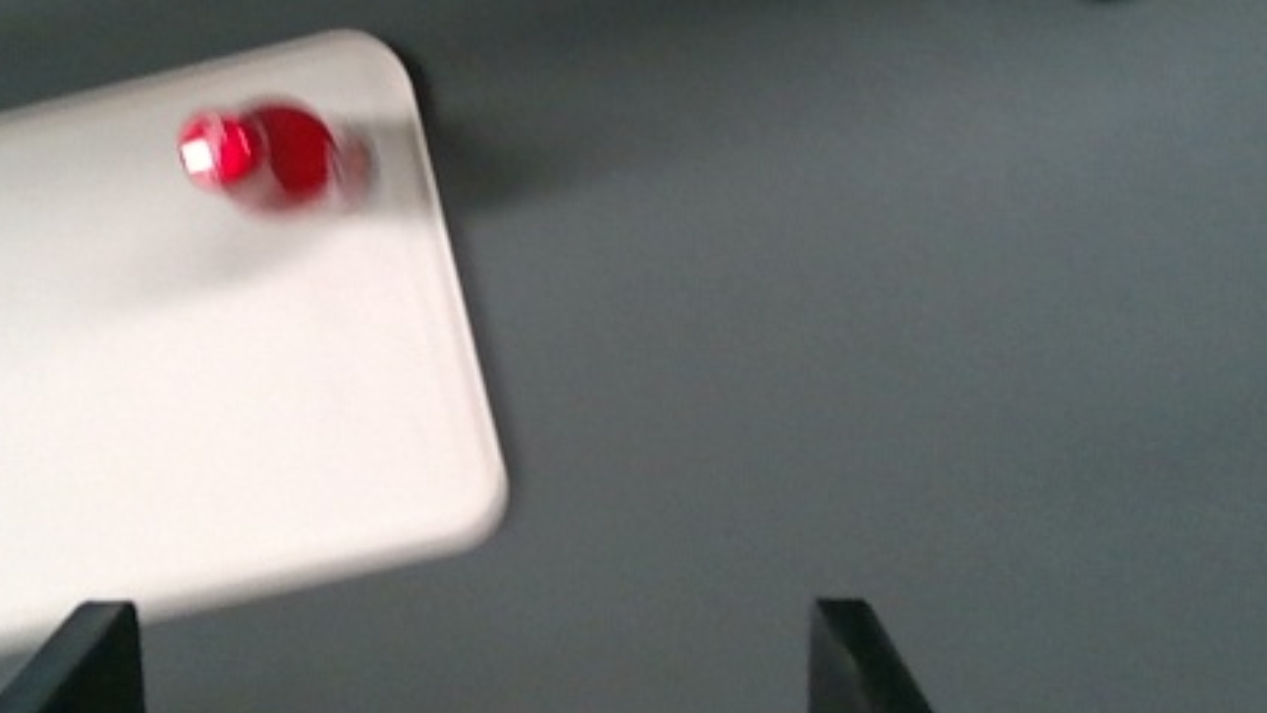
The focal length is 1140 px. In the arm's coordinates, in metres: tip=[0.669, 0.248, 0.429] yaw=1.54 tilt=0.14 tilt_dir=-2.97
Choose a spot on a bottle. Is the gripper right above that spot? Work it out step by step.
Bottle: pixel (263, 157)
Where the gripper would land: (546, 341)
Offset right in the image ≈ -0.106 m
Offset up in the image ≈ 0.087 m
Image right, in the arm's axes = (cos(yaw), sin(yaw)) = (cos(1.54), sin(1.54)) = (0.031, 1.000)
Image up, in the arm's axes = (-sin(yaw), cos(yaw)) = (-1.000, 0.031)
Move = offset right × image right + offset up × image up = -0.106 × (0.031, 1.000) + 0.087 × (-1.000, 0.031) = (-0.090, -0.103) m
Target = tip + move = (0.669, 0.248) + (-0.090, -0.103) = (0.579, 0.145) m
Length of the move = √((-0.090)² + (-0.103)²) = 0.137 m
Lined up (within 0.02 m)? 0.137 ≥ 0.02, so no
